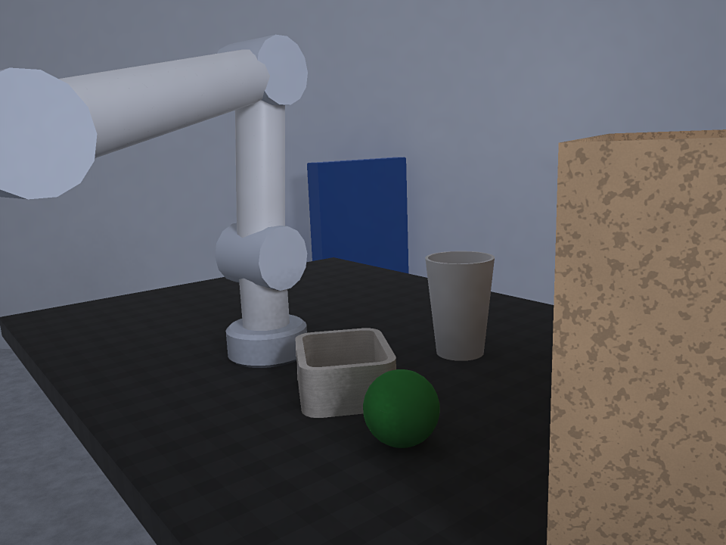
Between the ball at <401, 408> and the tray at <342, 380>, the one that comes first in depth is the ball.
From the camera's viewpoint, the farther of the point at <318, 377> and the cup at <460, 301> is the cup at <460, 301>.
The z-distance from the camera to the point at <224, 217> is 3100 millimetres.
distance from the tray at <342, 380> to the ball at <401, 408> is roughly 89 millimetres
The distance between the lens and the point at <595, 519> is 278 millimetres.
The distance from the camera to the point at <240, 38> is 2890 millimetres.
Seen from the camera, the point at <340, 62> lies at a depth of 2818 millimetres.
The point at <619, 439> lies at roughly 266 millimetres from the camera.
